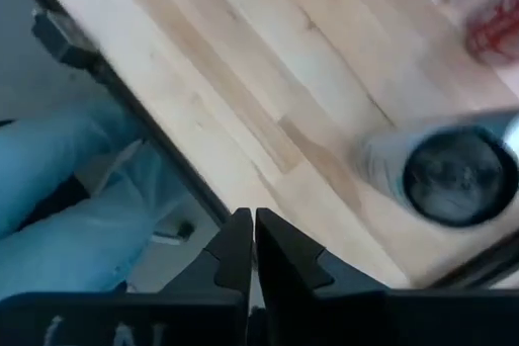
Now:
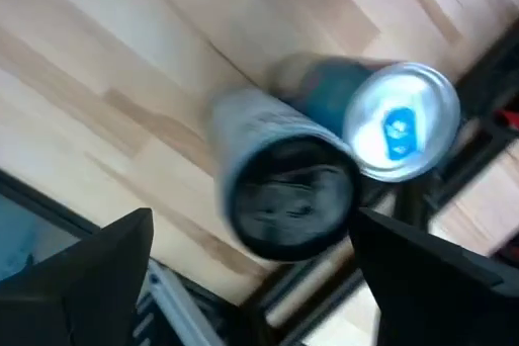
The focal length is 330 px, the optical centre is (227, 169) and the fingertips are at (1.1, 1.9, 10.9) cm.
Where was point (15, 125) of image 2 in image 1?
[208, 129]
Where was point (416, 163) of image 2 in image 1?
out of view
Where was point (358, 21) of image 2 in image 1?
[506, 97]
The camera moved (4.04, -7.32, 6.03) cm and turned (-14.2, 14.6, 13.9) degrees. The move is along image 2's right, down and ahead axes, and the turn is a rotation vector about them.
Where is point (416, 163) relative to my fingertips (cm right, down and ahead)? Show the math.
Same point in image 1: out of view, so can't triangulate
Estimated depth ≈ 15.1 cm
Right of the camera = (x − centre x) × depth / focal length = (416 − 227) × 15.1 / 330 = 8.6 cm
Down from the camera = (y − centre y) × depth / focal length = (163 − 169) × 15.1 / 330 = -0.3 cm
Offset = (right, down, depth) − fingertips = (8.6, -0.3, 15.1) − (1.1, 1.9, 10.9) = (7.5, -2.2, 4.2) cm
Between the fingers? no
